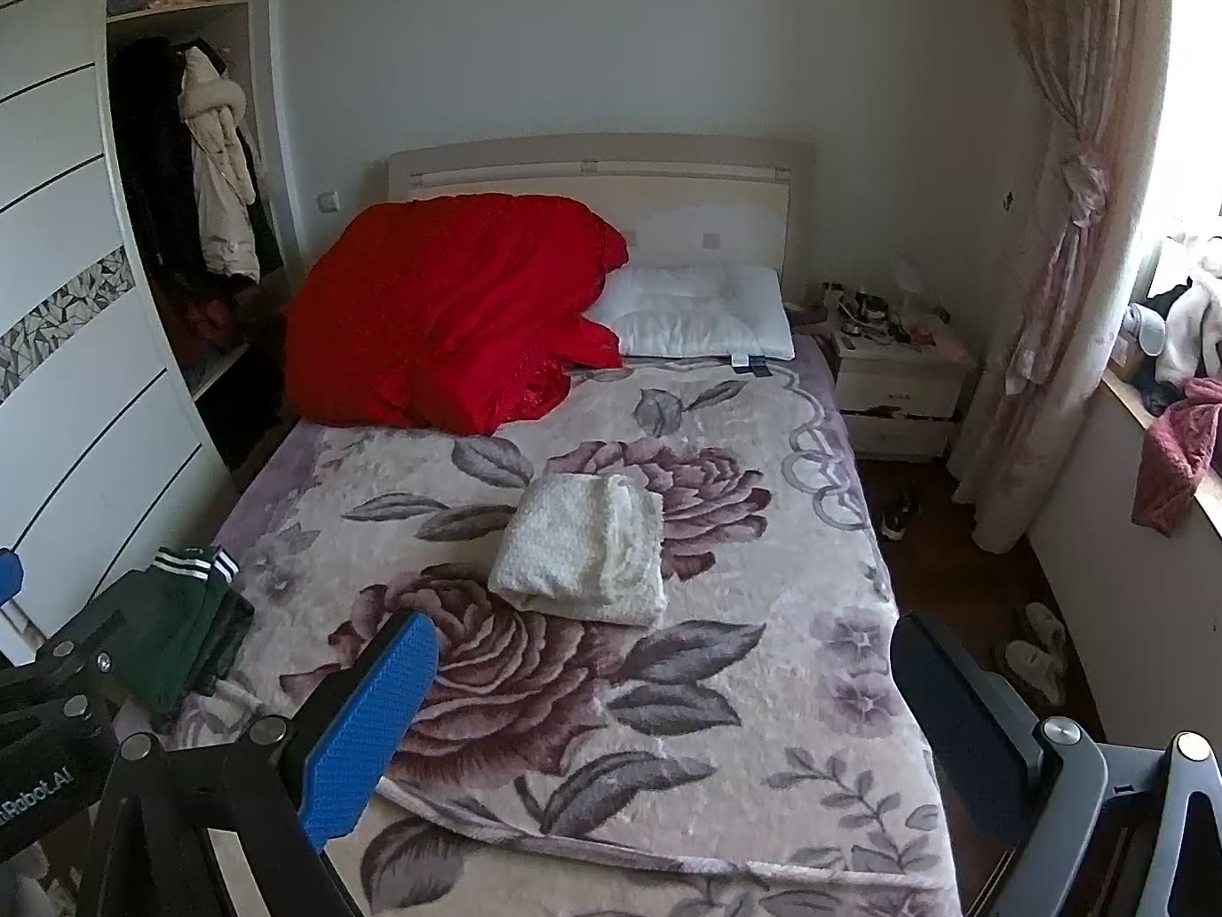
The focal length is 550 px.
how wide would u say the white garment @ [580, 552] is
I need it in m.
Answer:
0.263
What's farther from the viewpoint: the white garment @ [580, 552] or the red cloth @ [442, 311]?
Answer:
red cloth
Let me check the distance from the white garment @ [580, 552] to the red cloth @ [442, 311]. I need it in m.
Answer:
0.797
